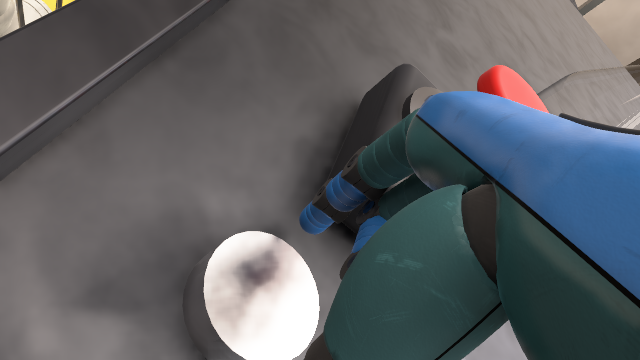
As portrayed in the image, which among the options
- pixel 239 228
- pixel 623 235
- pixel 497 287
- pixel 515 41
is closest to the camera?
pixel 623 235

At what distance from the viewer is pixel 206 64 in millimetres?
239

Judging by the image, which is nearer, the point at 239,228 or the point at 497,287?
the point at 497,287

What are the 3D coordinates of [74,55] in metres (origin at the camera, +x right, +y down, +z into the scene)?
(-0.089, -0.045, 0.162)

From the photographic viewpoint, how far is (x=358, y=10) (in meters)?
0.39

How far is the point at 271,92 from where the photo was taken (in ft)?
0.86

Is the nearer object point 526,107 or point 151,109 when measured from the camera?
point 526,107

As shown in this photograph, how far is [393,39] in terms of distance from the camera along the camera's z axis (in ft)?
1.34

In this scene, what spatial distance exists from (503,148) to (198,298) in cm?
11.8

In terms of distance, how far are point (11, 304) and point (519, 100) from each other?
0.741 ft

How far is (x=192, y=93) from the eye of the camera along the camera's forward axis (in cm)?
22.3

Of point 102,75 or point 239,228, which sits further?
point 239,228

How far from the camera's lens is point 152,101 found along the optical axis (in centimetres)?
20.5

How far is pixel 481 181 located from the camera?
91 mm

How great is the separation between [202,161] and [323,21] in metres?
0.18

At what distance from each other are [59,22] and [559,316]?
0.18 metres

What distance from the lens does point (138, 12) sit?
7.53 inches

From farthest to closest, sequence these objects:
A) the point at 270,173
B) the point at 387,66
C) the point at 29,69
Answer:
the point at 387,66
the point at 270,173
the point at 29,69

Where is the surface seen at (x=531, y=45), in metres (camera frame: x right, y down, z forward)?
(0.355, -0.226, 0.753)

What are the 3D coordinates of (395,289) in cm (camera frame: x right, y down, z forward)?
(1.4, 2.1, 8.4)

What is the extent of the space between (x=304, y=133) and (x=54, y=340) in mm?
164

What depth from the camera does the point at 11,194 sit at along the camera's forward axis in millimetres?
151
